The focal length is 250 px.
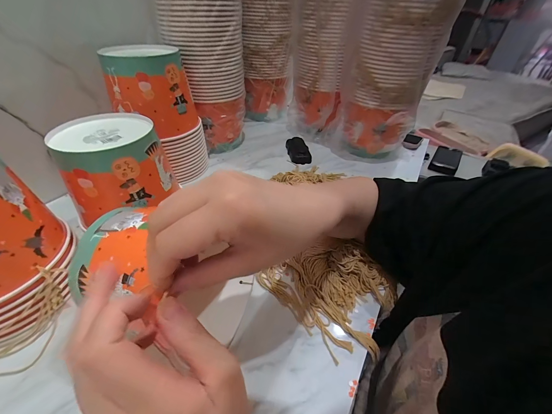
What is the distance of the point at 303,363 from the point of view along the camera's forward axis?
0.928 feet

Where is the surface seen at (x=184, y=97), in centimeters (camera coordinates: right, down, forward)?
(-17.3, -20.8, 46.8)

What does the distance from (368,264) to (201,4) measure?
21.08 inches

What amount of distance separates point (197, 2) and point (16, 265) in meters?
0.491

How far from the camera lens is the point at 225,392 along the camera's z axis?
0.148 m

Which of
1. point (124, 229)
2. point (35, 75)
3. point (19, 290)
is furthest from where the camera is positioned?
point (35, 75)

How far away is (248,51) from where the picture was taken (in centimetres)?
66.4

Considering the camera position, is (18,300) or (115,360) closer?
(115,360)

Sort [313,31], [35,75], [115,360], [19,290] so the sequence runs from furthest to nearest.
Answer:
[313,31]
[35,75]
[19,290]
[115,360]

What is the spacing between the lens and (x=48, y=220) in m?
0.309

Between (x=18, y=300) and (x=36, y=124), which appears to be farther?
(x=36, y=124)

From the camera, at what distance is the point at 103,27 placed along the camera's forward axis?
48.8 centimetres

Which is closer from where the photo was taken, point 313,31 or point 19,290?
point 19,290

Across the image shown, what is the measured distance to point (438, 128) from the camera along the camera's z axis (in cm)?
118.3

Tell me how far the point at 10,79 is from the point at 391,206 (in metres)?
0.596

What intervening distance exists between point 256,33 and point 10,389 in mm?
777

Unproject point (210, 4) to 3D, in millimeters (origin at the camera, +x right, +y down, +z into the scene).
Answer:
(-120, -373, 455)

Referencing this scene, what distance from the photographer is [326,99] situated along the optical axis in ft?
2.096

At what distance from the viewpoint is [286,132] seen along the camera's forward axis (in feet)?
2.464

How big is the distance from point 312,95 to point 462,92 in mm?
1803

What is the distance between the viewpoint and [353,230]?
12.80 inches

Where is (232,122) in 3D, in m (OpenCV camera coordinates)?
(-0.107, -0.208, 0.609)

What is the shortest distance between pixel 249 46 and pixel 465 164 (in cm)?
78.8
